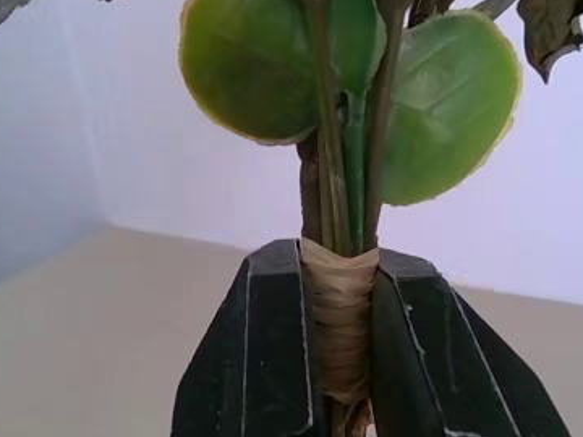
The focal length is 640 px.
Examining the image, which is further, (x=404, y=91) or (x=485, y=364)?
(x=404, y=91)

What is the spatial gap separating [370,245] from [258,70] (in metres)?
0.03

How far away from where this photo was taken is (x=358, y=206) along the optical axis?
9.0cm

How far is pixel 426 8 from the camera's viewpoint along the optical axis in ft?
0.31

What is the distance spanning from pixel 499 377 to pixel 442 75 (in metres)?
0.04

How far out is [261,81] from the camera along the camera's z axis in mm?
87

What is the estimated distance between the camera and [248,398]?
63mm

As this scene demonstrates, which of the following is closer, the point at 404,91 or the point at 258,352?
the point at 258,352

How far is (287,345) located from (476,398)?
20 mm

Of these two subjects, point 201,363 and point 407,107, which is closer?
point 201,363

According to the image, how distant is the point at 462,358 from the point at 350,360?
0.081 ft

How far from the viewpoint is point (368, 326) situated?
0.09 metres

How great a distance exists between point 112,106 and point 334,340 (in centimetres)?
75.1

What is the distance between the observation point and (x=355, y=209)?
90mm

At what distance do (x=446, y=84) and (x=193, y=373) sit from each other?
5.4cm

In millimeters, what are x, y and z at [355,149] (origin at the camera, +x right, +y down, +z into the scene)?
(9, -10, 89)

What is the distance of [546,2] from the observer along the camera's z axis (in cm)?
11.6

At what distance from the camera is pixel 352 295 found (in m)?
0.09

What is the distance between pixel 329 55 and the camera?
8.6 centimetres

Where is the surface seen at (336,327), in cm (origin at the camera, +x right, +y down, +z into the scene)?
(0.6, 1.5, 9.1)

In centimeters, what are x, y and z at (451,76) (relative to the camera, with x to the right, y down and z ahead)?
(2.3, -2.0, 9.2)
